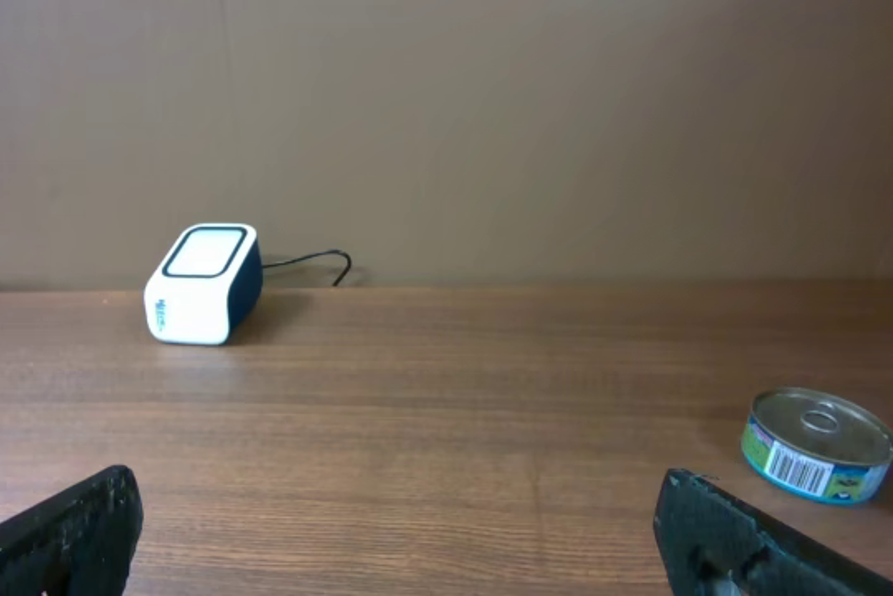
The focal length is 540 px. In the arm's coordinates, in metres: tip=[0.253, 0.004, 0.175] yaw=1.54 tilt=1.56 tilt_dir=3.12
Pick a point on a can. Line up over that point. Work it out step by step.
Can: at (817, 444)
Going straight down, the gripper lands: below the picture
Offset right in the picture: about 0.250 m
Offset up in the picture: about 0.189 m
Picture right, in the arm's axes = (cos(yaw), sin(yaw)) = (cos(1.54), sin(1.54)) = (0.031, 1.000)
Picture up, in the arm's axes = (-sin(yaw), cos(yaw)) = (-1.000, 0.031)
Move = offset right * picture right + offset up * picture up = 0.250 * (0.031, 1.000) + 0.189 * (-1.000, 0.031) = (-0.181, 0.256) m
Target = tip + move = (0.253, 0.004) + (-0.181, 0.256) = (0.072, 0.260) m
Distance to move = sqrt((-0.181)^2 + 0.256^2) = 0.314 m
Lined up before moving (within 0.02 m)? 0.314 >= 0.02, so no
